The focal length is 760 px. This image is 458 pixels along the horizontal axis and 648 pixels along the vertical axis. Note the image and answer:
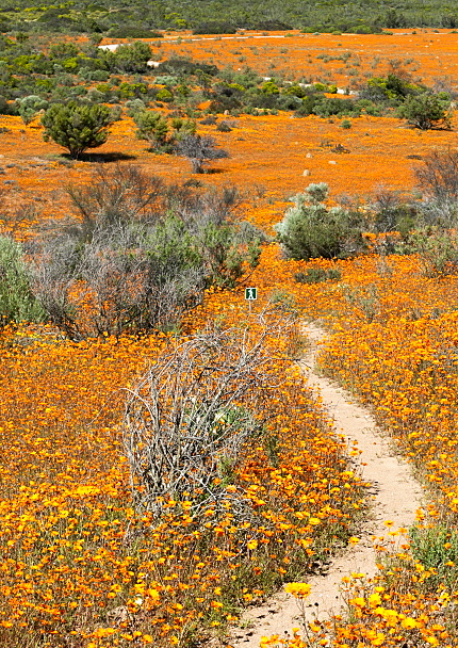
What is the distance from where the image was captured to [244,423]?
6.75 m

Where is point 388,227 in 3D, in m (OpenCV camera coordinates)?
(4.15, -2.49, 20.07)

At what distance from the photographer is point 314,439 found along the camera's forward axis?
7.50 metres

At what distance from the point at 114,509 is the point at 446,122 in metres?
37.1

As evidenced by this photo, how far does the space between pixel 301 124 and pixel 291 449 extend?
3582 centimetres

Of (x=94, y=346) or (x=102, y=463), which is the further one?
(x=94, y=346)

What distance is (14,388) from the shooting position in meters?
9.01

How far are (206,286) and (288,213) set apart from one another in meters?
4.88

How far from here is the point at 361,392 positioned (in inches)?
393

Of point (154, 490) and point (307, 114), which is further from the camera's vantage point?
point (307, 114)

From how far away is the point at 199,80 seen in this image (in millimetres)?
48323

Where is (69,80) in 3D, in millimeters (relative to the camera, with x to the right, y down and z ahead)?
(-9290, -14105, 45975)

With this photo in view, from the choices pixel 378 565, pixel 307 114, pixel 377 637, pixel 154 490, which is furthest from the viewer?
pixel 307 114

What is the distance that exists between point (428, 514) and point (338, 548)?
87cm

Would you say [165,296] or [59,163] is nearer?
[165,296]

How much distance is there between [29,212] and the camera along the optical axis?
21306mm

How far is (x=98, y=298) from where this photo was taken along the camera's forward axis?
12162 millimetres

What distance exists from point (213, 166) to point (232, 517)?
25426mm

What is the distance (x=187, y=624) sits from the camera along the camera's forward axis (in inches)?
184

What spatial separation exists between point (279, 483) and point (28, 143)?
3010 cm

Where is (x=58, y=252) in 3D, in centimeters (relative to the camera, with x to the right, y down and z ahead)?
(-292, -121, 1315)

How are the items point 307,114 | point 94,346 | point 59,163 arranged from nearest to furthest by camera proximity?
point 94,346 → point 59,163 → point 307,114

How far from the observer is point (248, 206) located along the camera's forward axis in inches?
942
